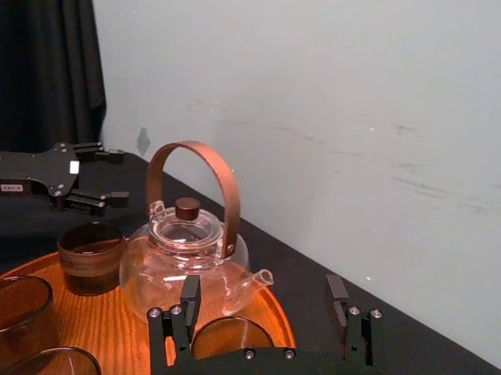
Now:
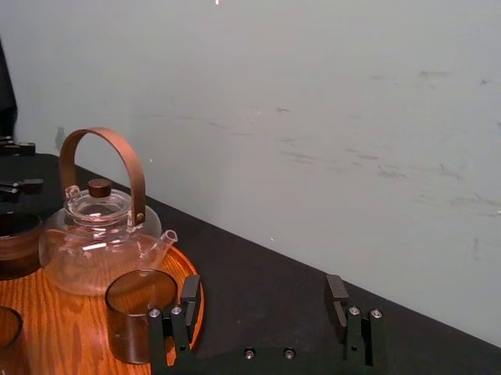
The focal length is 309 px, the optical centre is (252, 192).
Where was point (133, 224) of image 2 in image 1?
[222, 256]
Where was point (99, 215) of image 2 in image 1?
[184, 241]
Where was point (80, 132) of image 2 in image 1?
[172, 146]
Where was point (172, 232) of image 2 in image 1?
[267, 272]
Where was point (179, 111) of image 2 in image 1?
[270, 120]
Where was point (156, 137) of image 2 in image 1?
[240, 146]
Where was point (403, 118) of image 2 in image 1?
out of view
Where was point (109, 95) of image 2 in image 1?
[196, 99]
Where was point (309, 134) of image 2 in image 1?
[439, 161]
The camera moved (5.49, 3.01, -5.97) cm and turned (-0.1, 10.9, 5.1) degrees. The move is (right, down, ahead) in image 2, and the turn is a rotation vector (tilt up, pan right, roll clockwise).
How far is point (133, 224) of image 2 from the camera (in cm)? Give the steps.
Same point in image 1: (222, 256)
Lens distortion: small
With the camera's turn undone = (222, 256) rotated by (0.1, -10.9, -5.1) degrees = (167, 263)
Parallax in y = 263 − 224 = 39 px
Pixels from centre = 263 − 192 = 71 px
Depth = (focal length × move down − pixels from centre × move ahead) / parallax = (309 × 3.01 − 71 × (-5.97)) / 39 = (930.09 − (-423.87)) / 39 = 1353.96 / 39 = 34.7 cm
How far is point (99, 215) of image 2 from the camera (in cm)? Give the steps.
Same point in image 1: (184, 241)
Lens distortion: small
With the camera's turn undone = (184, 241) rotated by (0.1, -10.9, -5.1) degrees = (124, 252)
Parallax in y = 252 − 215 = 37 px
Pixels from centre = 252 − 192 = 60 px
Depth = (focal length × move down − pixels from centre × move ahead) / parallax = (309 × 3.01 − 60 × (-5.97)) / 37 = (930.09 − (-358.2)) / 37 = 1288.29 / 37 = 34.8 cm
